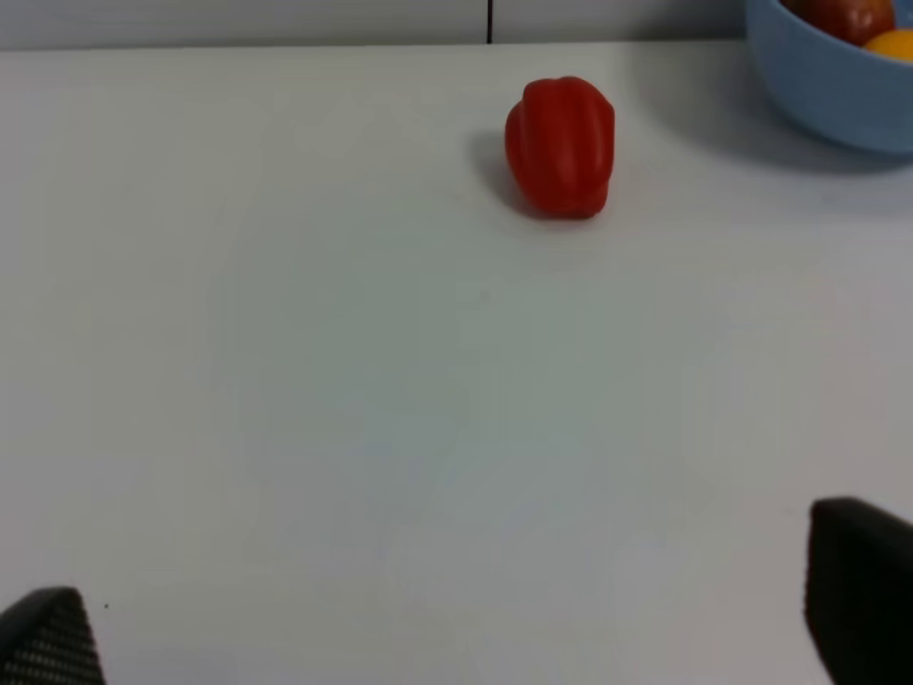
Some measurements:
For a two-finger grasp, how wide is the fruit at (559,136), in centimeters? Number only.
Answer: 6.7
